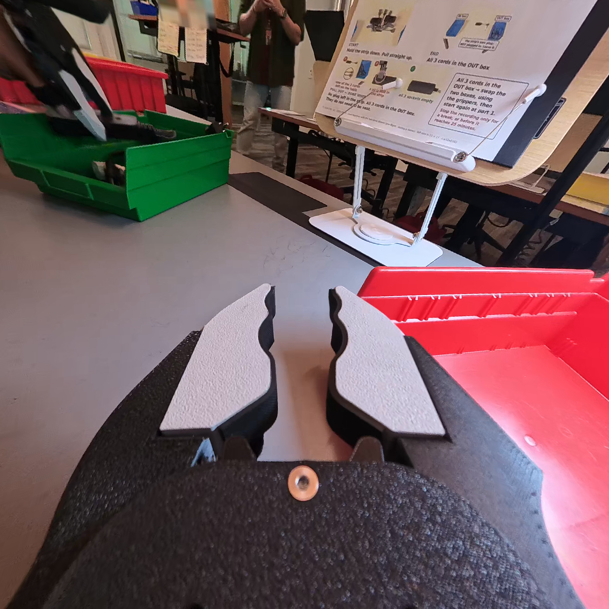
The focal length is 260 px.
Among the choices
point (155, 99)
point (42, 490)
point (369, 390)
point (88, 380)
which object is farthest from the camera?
point (155, 99)

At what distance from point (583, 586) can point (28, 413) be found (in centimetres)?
36.6

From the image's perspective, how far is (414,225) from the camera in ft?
6.332

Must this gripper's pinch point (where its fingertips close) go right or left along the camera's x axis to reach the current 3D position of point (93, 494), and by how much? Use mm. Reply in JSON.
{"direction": "left", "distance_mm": 42}

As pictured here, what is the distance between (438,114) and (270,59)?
2851 mm

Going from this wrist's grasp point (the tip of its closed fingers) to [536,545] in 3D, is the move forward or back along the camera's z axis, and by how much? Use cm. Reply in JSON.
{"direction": "back", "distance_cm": 9.9}

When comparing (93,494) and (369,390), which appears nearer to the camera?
(93,494)

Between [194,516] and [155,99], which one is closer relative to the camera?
[194,516]

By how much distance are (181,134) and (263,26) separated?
2610 millimetres

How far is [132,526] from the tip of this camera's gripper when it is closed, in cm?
11.4

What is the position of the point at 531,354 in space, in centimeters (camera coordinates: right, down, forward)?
(26.5, 5.8, 29.8)

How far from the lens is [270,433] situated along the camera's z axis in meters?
0.189

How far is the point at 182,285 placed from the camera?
0.298 metres

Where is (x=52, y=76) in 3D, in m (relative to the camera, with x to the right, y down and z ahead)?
(-0.320, -0.290, 0.325)

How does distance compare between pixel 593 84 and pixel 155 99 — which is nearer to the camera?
pixel 593 84

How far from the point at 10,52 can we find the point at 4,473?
0.481m

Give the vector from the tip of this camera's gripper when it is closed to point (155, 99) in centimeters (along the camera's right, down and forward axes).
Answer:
(-46.8, -63.8, 66.0)

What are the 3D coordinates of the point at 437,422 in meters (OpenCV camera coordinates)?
(0.034, 0.030, 0.064)

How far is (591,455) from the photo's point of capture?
21.2 cm

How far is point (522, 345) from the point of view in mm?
301

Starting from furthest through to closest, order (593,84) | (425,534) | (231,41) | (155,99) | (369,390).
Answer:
(231,41) > (155,99) > (593,84) > (369,390) > (425,534)

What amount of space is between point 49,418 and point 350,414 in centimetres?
21.9

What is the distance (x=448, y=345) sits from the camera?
26.6cm

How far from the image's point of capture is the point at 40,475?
151mm

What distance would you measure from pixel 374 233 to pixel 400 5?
30.0 cm

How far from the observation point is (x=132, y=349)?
22.4cm

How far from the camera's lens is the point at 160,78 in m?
0.786
